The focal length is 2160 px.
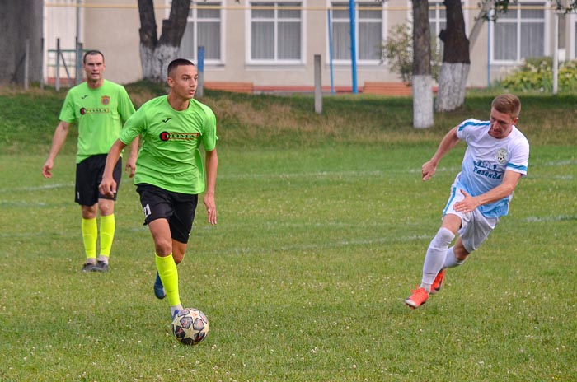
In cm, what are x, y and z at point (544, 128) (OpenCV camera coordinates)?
(608, -150, 5125)

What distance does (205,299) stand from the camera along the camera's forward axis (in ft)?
61.5

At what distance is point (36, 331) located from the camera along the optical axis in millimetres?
16172

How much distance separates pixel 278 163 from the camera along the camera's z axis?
43594 mm

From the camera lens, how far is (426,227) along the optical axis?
1121 inches

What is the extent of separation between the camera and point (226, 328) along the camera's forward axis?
1625 cm

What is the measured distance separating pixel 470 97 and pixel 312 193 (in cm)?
3029

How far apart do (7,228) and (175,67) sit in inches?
524

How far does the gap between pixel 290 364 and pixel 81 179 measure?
8.79 meters

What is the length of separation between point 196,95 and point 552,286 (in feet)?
122

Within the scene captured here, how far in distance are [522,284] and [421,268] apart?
2.16 meters

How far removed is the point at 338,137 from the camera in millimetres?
50906

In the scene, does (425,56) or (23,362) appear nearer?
(23,362)

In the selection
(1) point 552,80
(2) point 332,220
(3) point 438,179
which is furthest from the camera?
(1) point 552,80

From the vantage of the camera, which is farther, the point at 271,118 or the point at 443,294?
the point at 271,118

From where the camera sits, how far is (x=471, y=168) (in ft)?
58.2

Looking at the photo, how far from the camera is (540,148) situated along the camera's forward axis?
45.7 metres

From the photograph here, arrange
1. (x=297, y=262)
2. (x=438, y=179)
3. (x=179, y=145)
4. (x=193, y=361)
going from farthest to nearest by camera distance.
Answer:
1. (x=438, y=179)
2. (x=297, y=262)
3. (x=179, y=145)
4. (x=193, y=361)

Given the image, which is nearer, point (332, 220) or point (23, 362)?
point (23, 362)

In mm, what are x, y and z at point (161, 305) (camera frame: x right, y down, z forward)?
(-1075, 970, 18328)

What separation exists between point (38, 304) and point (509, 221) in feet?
38.5

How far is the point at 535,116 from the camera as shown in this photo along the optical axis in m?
54.4

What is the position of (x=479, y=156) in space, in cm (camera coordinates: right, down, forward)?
(155, -28, 1755)
